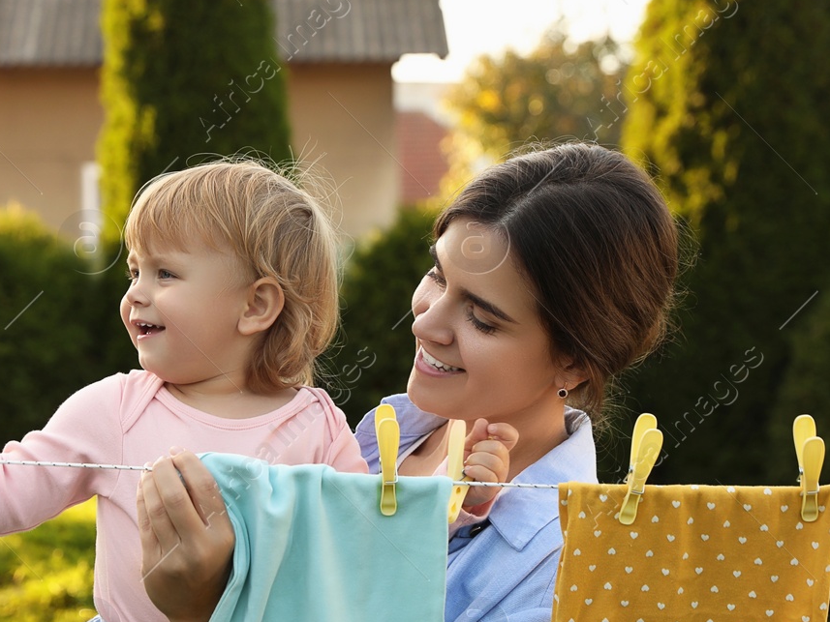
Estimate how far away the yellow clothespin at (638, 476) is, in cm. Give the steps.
Edge pixels: (650, 414), (629, 524)
True size ≈ 15.1 cm
Size in pixels = √((650 − 629)² + (524 − 414)²) = 112 px
Focal length ≈ 1330 px
Depth = focal length × true size ÷ size in pixels = 1330 × 15.1 ÷ 112 = 179.3 cm
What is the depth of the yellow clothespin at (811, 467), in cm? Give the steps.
Edge pixels: (806, 414), (817, 519)
True size ≈ 14.3 cm
Size in pixels = √((817 − 806)² + (519 − 414)²) = 106 px
Depth = focal length × true size ÷ size in pixels = 1330 × 14.3 ÷ 106 = 179.4 cm
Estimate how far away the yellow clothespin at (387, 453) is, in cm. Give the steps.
Edge pixels: (385, 403), (391, 515)
True size ≈ 14.9 cm
Size in pixels = √((391 − 385)² + (515 − 403)²) = 112 px
Depth = focal length × true size ÷ size in pixels = 1330 × 14.9 ÷ 112 = 176.9 cm
